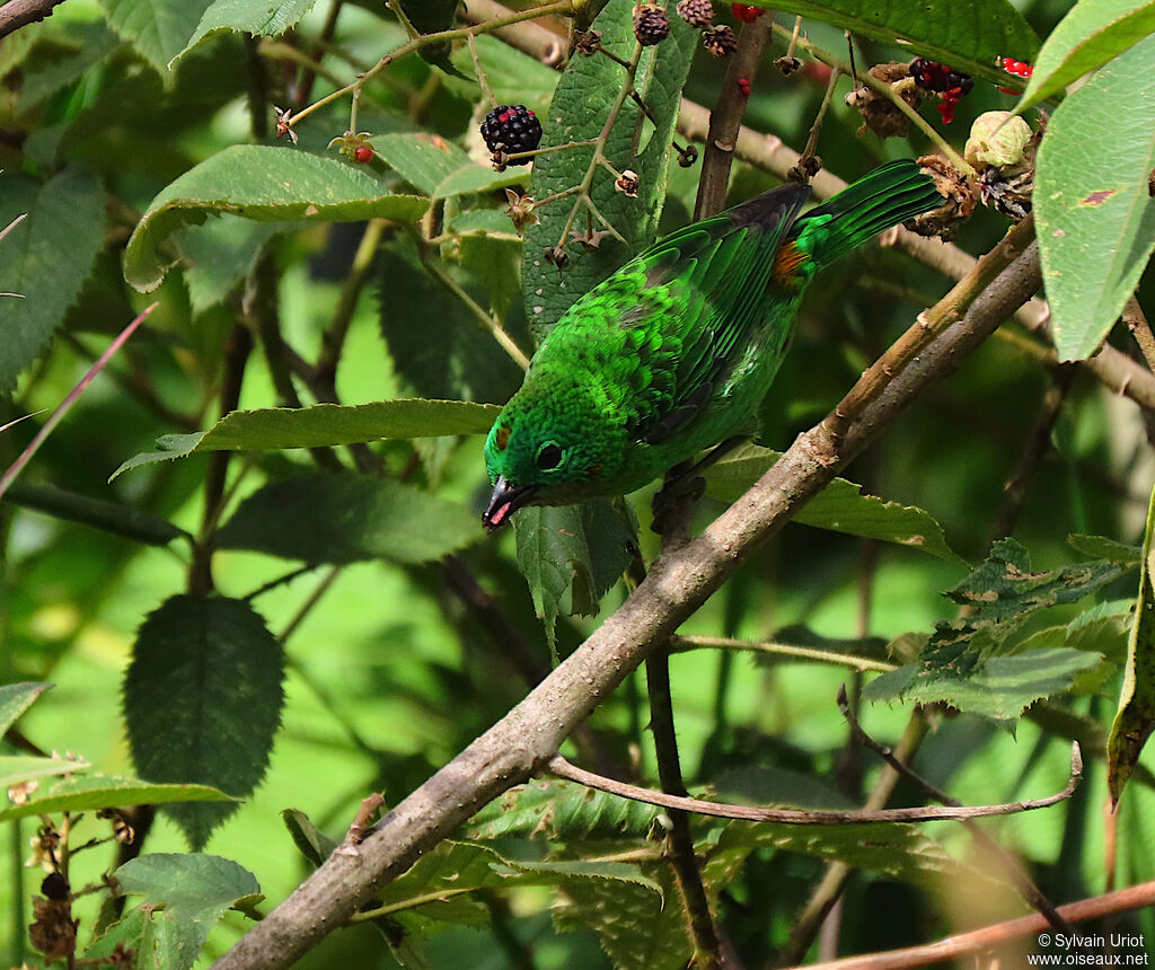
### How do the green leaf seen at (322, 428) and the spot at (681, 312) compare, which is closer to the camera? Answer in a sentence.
The green leaf seen at (322, 428) is nearer the lens.

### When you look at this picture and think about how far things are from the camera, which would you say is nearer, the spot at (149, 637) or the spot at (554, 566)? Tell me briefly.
the spot at (554, 566)

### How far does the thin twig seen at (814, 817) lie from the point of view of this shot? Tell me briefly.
Somewhere near 377 mm.

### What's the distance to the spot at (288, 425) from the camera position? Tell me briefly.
About 401 mm from the camera.

